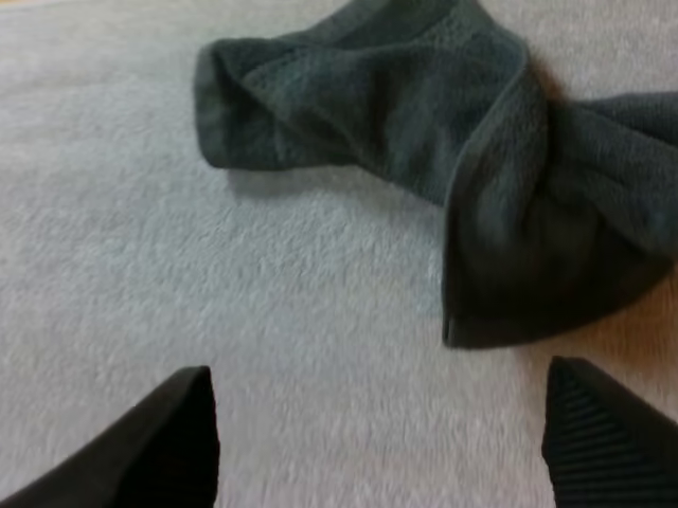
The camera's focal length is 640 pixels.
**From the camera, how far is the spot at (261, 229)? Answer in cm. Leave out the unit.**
37.0

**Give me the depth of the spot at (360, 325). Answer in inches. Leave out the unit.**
13.1

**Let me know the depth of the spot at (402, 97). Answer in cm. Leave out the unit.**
32.5

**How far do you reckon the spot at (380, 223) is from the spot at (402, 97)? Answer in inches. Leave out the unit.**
2.6

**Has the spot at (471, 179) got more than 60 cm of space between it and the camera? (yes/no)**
no

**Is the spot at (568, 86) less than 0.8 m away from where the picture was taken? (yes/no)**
yes

